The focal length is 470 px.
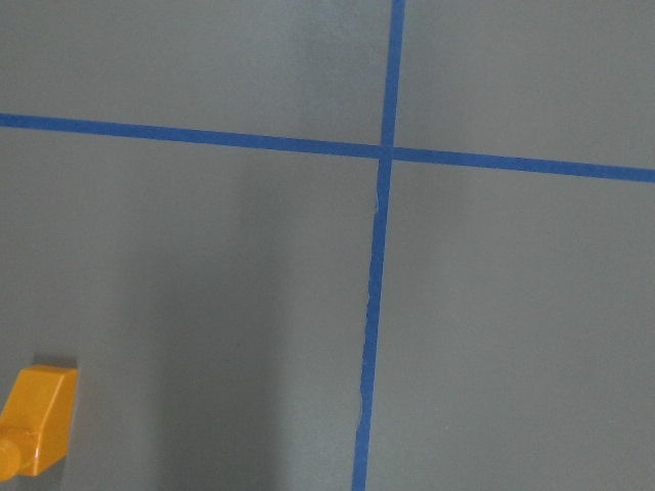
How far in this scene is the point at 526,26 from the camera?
1.191 feet

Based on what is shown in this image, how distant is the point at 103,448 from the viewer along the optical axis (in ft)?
1.13

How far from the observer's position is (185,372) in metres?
0.35

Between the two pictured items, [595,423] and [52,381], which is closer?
[52,381]

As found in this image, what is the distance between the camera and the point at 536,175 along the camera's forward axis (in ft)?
1.17

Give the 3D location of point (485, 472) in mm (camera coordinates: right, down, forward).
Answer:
(115, 167, 346)

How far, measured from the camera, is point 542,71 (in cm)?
36.1

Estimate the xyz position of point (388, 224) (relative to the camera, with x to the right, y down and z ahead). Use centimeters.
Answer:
(4.5, -1.5, 35.4)

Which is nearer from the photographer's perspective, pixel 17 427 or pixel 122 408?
pixel 17 427

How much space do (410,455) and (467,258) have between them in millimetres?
151

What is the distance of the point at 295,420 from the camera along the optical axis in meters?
0.35

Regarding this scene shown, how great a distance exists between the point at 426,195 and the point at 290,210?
0.337 ft

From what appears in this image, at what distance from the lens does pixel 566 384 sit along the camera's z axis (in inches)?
13.78

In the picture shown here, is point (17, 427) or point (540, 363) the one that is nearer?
point (17, 427)

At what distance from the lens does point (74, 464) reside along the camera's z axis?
34.2cm

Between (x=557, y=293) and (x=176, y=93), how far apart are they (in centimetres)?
32.3

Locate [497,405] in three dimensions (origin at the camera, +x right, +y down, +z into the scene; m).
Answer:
(0.125, 0.119, 0.348)

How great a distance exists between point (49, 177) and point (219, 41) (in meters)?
0.16

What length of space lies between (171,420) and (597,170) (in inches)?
14.48

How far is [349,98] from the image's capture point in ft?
1.18

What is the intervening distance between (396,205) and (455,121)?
0.258 feet
